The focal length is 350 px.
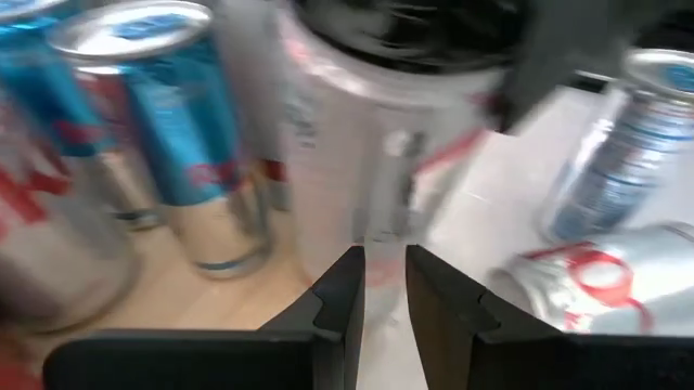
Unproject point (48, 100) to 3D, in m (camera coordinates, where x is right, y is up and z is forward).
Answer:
(-0.143, 0.046, 0.164)

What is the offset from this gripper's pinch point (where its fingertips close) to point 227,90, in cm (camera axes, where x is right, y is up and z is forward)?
(-6.2, 6.5, 3.8)

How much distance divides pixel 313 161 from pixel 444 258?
0.195 m

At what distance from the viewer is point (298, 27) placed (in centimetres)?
8.4

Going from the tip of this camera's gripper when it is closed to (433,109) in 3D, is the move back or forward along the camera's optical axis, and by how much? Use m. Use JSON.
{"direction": "back", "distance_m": 0.028}

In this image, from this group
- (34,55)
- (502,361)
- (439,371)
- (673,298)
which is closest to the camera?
(502,361)

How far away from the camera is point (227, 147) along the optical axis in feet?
0.508

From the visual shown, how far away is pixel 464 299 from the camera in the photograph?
0.070m

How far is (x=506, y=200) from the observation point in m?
0.309

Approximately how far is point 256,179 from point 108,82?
8.3 centimetres

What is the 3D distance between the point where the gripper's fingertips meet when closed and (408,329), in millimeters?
142

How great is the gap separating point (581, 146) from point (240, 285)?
0.238 meters

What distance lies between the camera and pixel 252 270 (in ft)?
0.687

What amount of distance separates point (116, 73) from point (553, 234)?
288mm

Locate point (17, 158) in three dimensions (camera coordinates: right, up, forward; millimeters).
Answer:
(-131, 16, 137)

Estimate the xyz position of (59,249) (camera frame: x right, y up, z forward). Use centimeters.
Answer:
(-13.3, -2.4, 15.8)

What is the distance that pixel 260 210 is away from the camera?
0.198 m

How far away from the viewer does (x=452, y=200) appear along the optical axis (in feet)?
1.018

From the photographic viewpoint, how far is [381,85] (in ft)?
0.260

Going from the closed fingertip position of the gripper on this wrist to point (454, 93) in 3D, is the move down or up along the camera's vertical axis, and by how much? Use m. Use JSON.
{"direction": "up", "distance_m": 0.043}

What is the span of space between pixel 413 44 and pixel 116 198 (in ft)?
0.682

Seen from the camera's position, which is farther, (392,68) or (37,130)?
(37,130)

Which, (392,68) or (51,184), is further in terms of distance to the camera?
(51,184)

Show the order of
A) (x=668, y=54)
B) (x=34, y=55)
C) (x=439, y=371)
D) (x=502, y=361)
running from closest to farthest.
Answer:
(x=502, y=361) → (x=439, y=371) → (x=34, y=55) → (x=668, y=54)

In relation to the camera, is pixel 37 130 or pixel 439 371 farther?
pixel 37 130

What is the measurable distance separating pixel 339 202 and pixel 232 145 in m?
0.073

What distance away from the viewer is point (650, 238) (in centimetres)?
19.9
